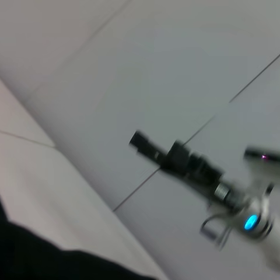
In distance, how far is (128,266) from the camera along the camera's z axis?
0.66m

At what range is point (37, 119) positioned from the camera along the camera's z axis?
3.180ft

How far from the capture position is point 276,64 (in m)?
0.86

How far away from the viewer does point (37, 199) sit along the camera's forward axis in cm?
56.2

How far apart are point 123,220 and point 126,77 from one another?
36.9 centimetres

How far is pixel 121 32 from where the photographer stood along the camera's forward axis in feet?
3.11

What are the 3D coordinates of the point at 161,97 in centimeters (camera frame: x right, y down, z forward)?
(5.6, -10.9, 91.3)

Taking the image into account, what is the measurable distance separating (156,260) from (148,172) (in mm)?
214

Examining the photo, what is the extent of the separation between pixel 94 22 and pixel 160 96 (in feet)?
0.89

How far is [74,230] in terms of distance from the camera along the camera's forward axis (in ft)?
1.91

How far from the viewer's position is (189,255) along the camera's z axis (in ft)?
2.81

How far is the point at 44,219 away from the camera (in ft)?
1.72

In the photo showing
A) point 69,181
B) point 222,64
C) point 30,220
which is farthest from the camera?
point 222,64

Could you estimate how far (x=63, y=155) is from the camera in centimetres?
89.8

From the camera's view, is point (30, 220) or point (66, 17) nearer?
point (30, 220)

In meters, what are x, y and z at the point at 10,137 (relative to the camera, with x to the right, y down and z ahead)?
(-0.244, -0.005, 0.683)

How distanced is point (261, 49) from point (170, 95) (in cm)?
24.8

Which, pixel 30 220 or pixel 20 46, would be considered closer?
pixel 30 220

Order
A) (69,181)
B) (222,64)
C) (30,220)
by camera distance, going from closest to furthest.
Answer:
1. (30,220)
2. (69,181)
3. (222,64)

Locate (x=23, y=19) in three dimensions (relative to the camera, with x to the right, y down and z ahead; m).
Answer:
(-0.319, -0.331, 0.998)

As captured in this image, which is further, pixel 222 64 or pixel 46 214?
pixel 222 64

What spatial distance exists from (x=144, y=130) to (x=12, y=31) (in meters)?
0.47

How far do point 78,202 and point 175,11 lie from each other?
548mm
